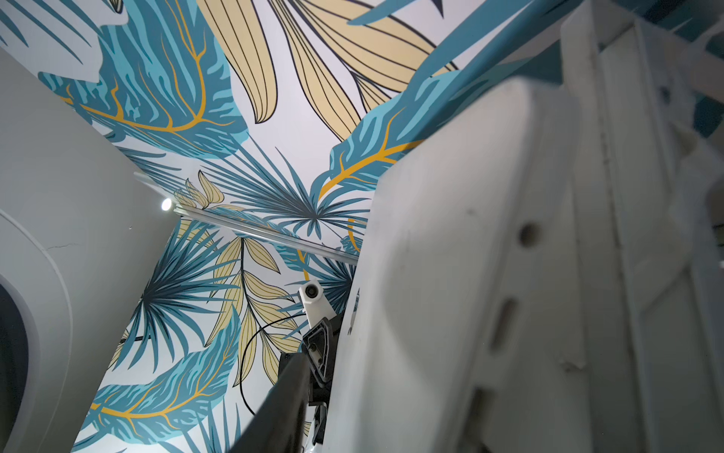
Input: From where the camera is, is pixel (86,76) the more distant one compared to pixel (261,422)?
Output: yes
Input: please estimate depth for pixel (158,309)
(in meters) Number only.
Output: 0.835
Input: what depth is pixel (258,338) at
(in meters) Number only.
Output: 0.880
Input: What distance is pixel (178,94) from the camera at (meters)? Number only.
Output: 0.354
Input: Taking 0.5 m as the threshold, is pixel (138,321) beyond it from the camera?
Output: yes
